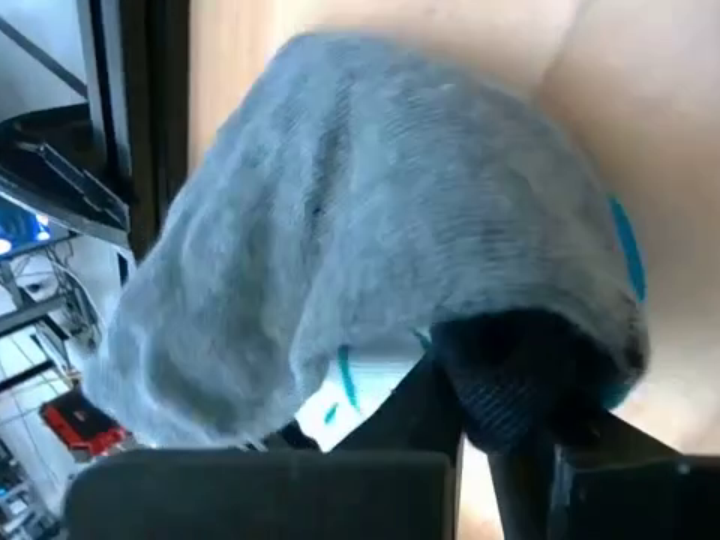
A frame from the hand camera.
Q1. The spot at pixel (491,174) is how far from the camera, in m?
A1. around 0.077 metres

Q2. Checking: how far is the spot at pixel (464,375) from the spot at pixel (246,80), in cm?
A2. around 9.8 centimetres

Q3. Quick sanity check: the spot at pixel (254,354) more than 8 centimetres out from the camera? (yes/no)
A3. yes

